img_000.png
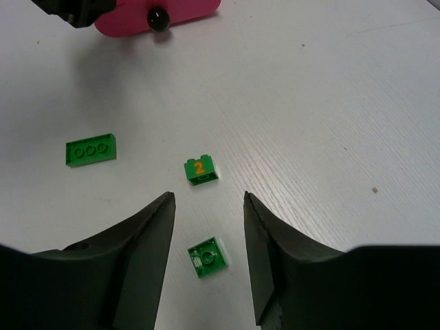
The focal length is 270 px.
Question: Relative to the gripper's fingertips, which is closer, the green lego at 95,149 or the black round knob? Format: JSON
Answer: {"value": "green lego"}

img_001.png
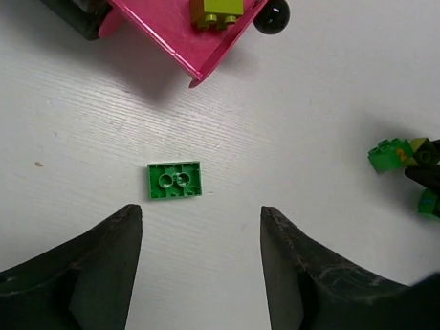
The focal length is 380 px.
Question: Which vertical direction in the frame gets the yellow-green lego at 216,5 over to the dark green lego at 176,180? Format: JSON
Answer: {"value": "down"}

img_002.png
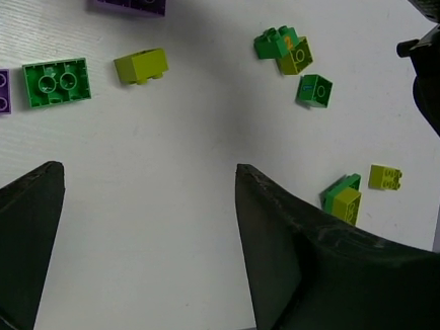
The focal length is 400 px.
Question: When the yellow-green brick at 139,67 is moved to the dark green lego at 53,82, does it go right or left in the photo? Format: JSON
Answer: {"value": "left"}

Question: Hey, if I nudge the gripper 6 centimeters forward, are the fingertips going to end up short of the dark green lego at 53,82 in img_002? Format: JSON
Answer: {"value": true}

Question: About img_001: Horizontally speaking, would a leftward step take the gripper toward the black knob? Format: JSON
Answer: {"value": false}

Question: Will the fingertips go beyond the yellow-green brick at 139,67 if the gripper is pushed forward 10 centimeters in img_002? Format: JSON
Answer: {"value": false}

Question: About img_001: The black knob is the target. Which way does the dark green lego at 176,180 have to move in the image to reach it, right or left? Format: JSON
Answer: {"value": "right"}

